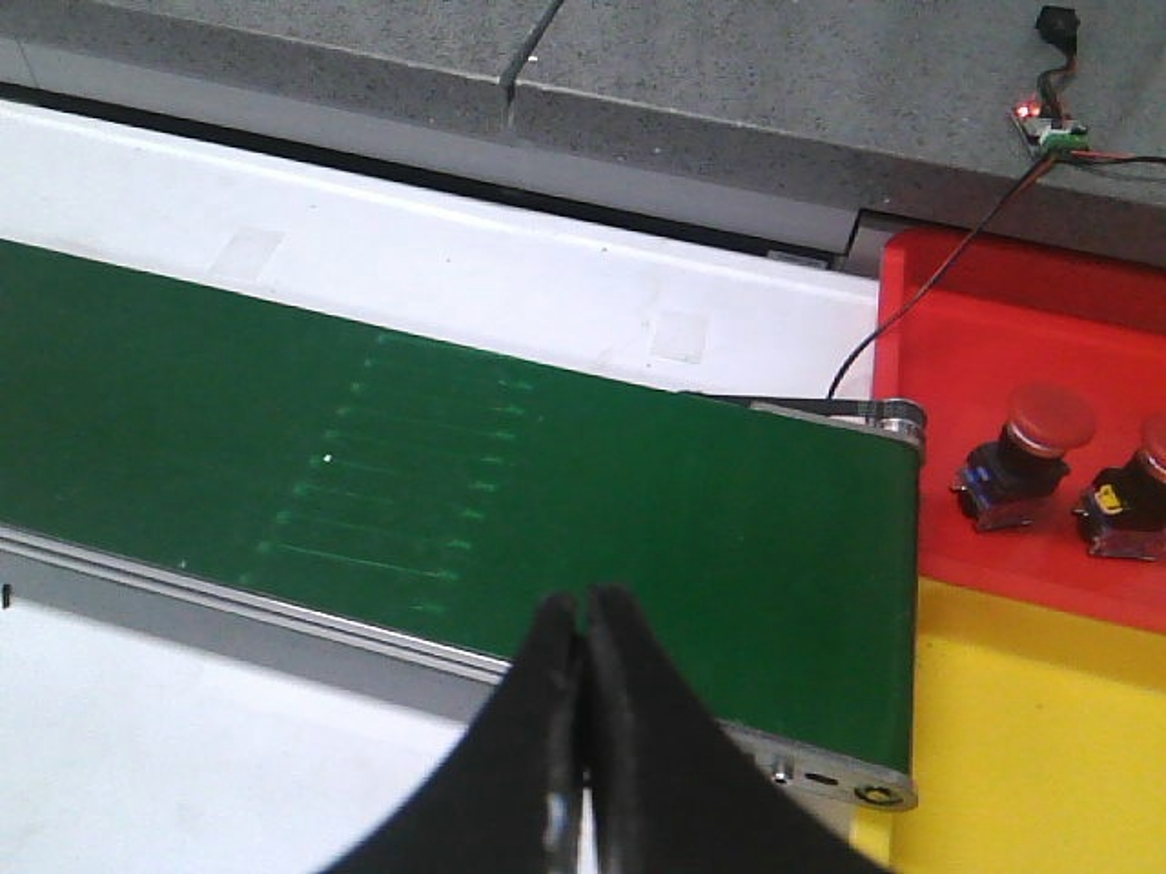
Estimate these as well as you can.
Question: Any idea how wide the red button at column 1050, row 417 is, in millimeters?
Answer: Roughly 37 millimeters

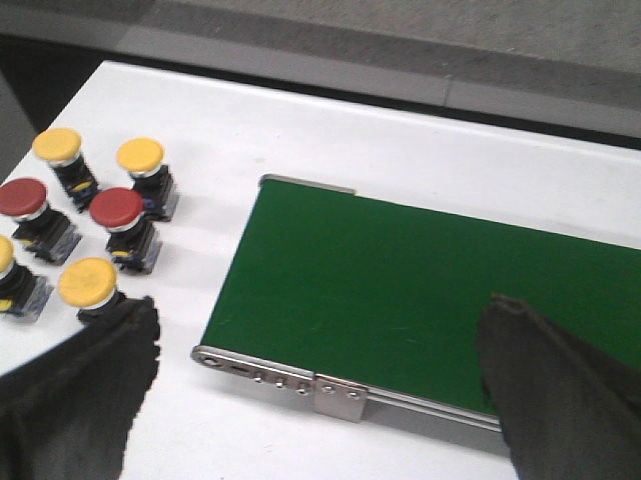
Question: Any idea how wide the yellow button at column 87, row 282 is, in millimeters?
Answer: Roughly 36 millimeters

